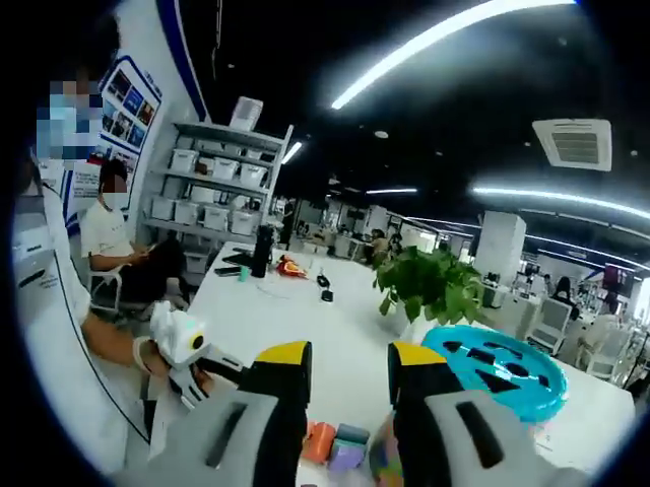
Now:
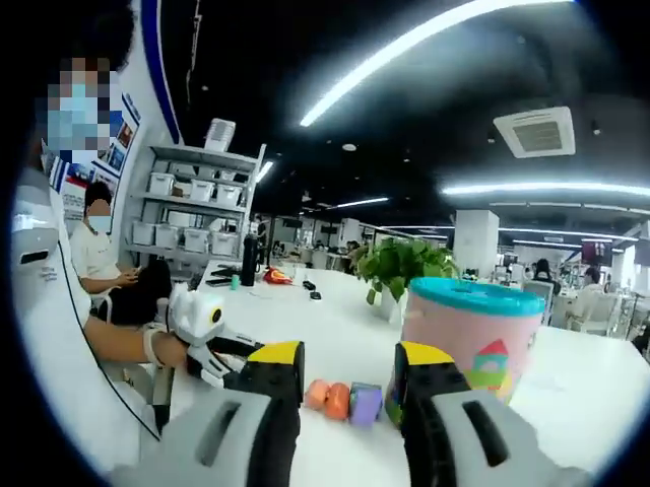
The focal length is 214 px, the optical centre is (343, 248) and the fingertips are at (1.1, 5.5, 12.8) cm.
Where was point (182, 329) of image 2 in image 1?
[163, 350]
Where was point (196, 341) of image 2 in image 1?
[177, 365]
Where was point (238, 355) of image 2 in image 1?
[226, 377]
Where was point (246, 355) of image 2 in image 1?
[234, 378]
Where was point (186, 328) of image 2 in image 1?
[166, 351]
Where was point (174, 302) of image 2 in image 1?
[154, 323]
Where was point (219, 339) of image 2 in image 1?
[205, 360]
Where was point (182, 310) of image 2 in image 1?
[162, 332]
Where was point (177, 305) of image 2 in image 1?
[157, 327]
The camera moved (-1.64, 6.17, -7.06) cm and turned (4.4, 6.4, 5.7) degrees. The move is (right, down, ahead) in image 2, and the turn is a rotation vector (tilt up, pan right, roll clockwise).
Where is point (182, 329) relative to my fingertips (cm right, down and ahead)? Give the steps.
Match in image 1: (163, 350)
Lens distortion: too large to triangulate
Depth ≈ 20.9 cm
Right of the camera ≈ -21.4 cm
Down from the camera ≈ 10.7 cm
Offset = (right, down, depth) − fingertips = (-21.4, 10.7, 20.9) − (1.1, 5.5, 12.8) = (-22.5, 5.2, 8.1) cm
Between the fingers? no
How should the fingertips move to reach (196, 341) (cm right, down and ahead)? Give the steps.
Match in image 1: (177, 365)
Lens distortion: too large to triangulate
Depth ≈ 21.2 cm
Right of the camera ≈ -19.3 cm
Down from the camera ≈ 12.2 cm
Offset = (right, down, depth) − fingertips = (-19.3, 12.2, 21.2) − (1.1, 5.5, 12.8) = (-20.4, 6.7, 8.4) cm
Between the fingers? no
